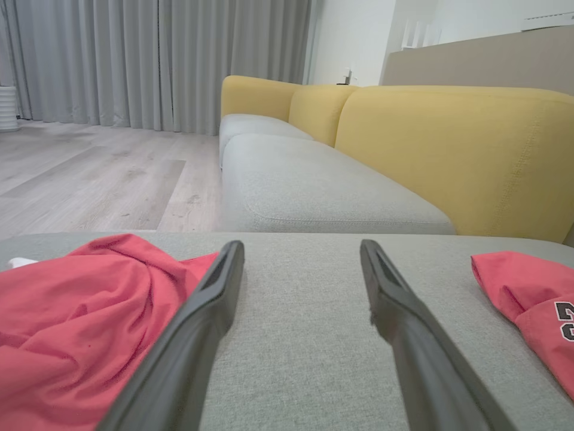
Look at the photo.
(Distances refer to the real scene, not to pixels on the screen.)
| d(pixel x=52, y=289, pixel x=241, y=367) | 14.2 centimeters. |
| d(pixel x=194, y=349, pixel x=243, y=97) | 285.4 centimeters. |
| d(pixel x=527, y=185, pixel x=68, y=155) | 250.8 centimeters. |
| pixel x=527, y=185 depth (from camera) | 64.7 centimeters. |
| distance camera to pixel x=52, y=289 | 20.0 centimeters. |
